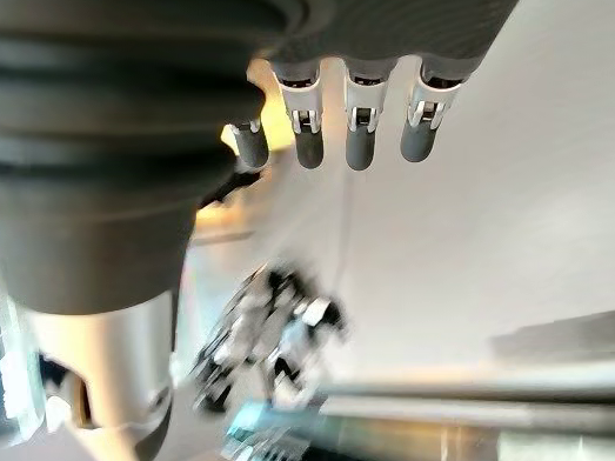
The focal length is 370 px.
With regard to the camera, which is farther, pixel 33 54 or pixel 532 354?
pixel 532 354

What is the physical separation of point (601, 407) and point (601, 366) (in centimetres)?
2.7

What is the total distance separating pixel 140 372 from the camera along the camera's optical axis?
0.126m

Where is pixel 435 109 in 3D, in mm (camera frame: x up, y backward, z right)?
(44, -139, 47)

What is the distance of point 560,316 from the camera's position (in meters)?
0.257

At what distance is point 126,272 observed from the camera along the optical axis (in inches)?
3.25

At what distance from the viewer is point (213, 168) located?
7.5 centimetres

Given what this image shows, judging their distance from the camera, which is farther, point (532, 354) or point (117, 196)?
point (532, 354)

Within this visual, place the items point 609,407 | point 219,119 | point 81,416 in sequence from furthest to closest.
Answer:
point 609,407
point 81,416
point 219,119

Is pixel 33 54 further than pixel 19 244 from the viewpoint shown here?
No

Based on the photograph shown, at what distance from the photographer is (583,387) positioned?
0.241 m

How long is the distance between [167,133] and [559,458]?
27.3 cm

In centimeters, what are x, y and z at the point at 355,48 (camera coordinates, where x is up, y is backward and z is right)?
(3.7, -7.9, 1.0)

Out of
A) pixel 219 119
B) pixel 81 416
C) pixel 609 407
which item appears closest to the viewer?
pixel 219 119

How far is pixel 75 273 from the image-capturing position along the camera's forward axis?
0.078 m

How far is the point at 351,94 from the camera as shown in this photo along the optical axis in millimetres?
145

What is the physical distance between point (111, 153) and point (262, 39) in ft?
0.101

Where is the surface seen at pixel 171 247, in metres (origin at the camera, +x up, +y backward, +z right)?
(-0.004, -0.086, -0.031)

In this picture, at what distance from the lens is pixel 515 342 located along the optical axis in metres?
0.282

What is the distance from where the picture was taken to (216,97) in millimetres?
65

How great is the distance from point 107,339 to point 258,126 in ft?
0.320

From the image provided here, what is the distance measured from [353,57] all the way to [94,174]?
5.7cm

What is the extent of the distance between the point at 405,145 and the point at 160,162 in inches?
4.69
